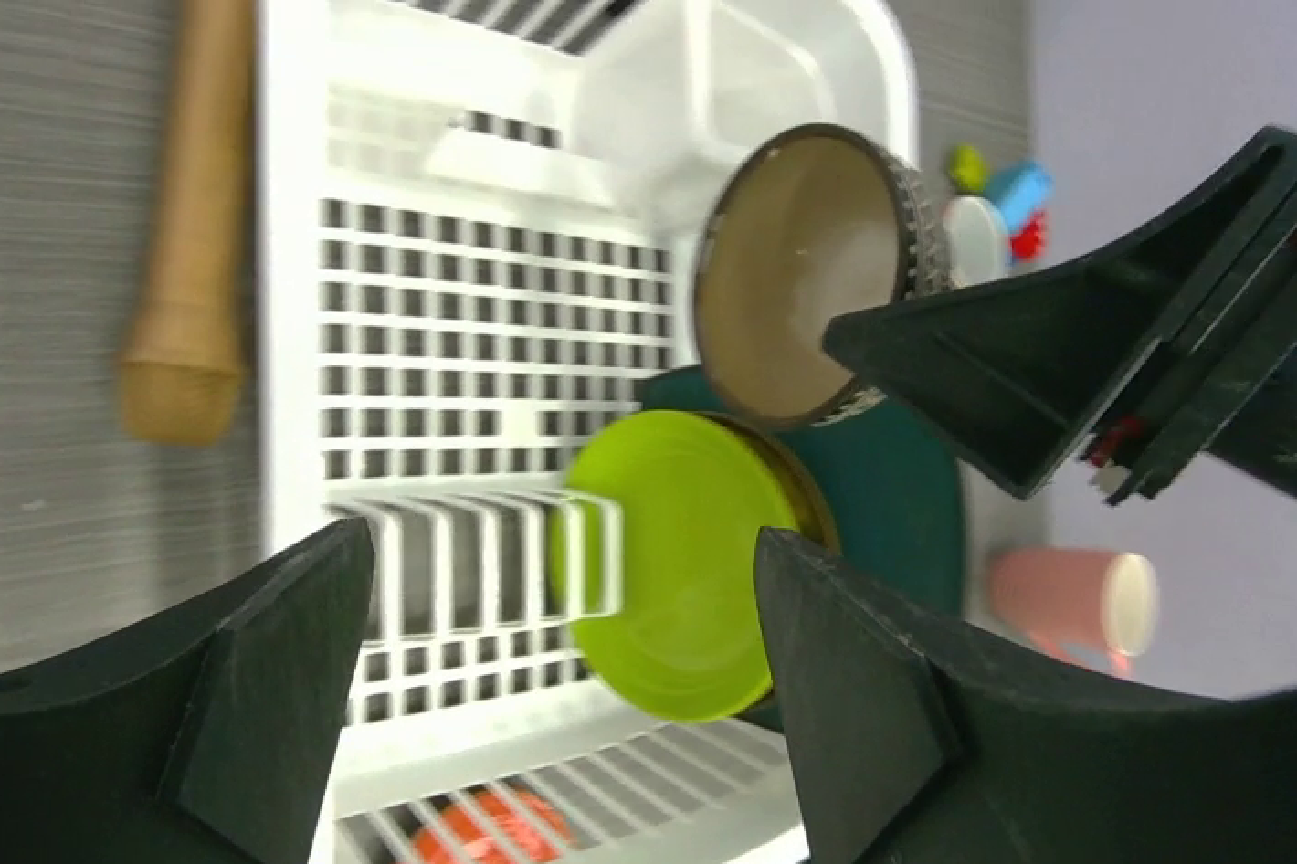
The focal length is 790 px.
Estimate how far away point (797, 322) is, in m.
0.308
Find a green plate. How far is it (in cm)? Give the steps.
Position in the image: (678, 653)
Opposite edges: (681, 413), (681, 720)
Size in the image = 720 - 413 = 307 px
Actual size ~ 15.2 cm
Distance from the camera = focal length * actual size / size in the image = 790 * 15.2 / 307 = 39.1 cm
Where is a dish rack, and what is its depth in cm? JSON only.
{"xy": [474, 305], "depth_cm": 41.4}
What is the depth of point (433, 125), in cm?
39.8
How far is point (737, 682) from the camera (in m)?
0.373
